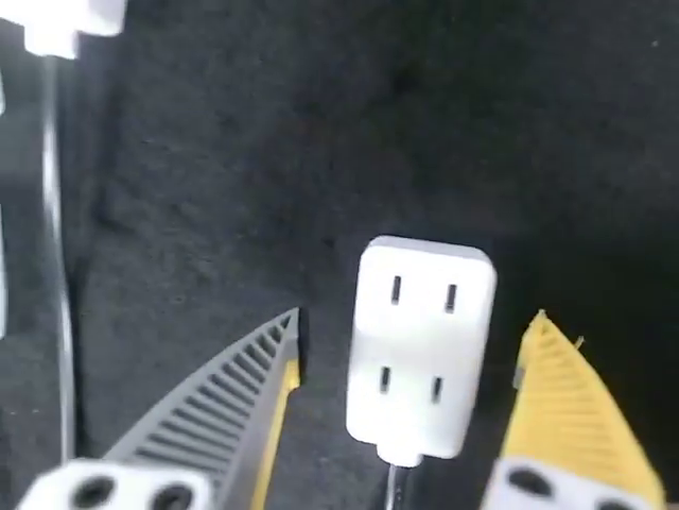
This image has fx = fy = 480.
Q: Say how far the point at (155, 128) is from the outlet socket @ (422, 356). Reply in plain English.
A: It comes to 0.096m.
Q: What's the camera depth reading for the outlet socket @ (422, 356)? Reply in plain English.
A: It's roughly 0.110m from the lens.
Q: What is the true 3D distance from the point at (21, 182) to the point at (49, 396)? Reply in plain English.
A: About 0.071m, straight-line.
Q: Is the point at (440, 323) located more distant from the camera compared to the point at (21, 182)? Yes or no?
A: No
